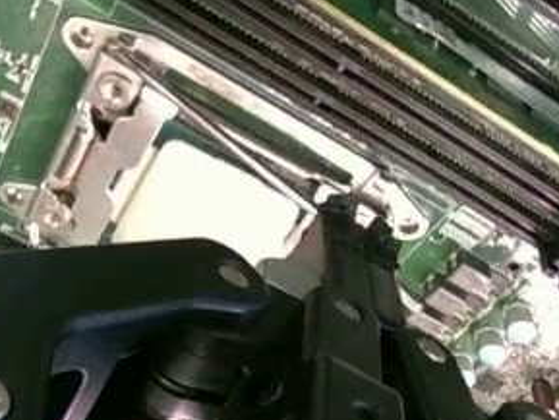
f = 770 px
distance camera to the cpu seen at (221, 198): 20 cm
the surface at (445, 235) / the surface at (60, 254) distance: 13 cm
the surface at (333, 256) → the cpu seen at (221, 198) length: 6 cm
camera range to the surface at (115, 235): 21 cm
